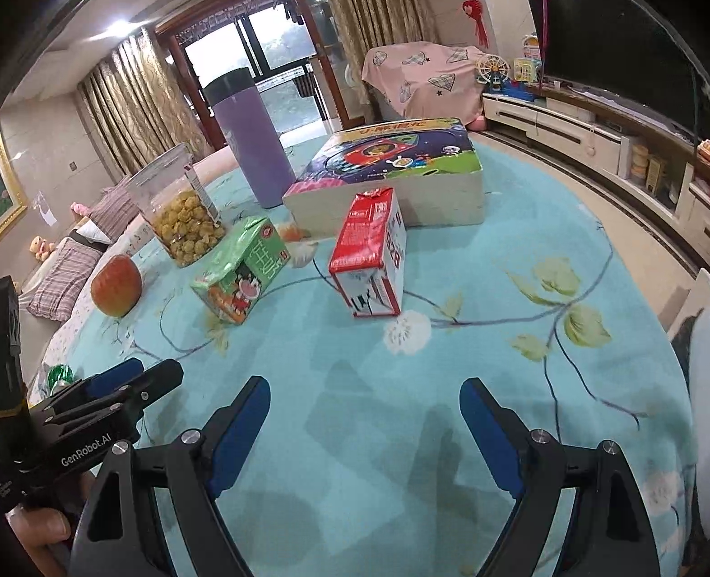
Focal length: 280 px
Q1. Find the red carton and give the pixel.
A1. (373, 251)

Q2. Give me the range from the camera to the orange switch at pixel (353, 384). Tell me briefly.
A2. The camera can't see the orange switch from here.

